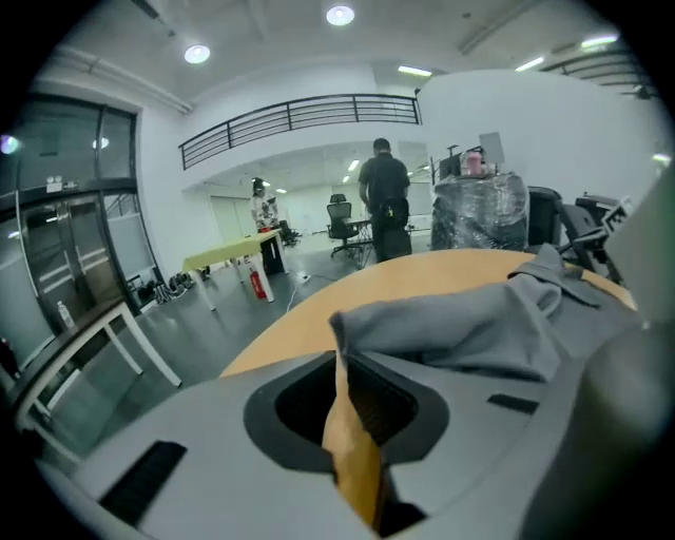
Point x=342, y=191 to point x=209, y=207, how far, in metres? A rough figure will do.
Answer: 5.23 metres
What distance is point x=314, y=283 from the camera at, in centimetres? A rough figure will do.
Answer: 212 centimetres
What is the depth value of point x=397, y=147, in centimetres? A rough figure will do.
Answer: 292 centimetres
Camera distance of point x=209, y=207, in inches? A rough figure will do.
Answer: 158 inches
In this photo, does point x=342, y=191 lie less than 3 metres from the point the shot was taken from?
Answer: nope
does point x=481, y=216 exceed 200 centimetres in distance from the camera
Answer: nope
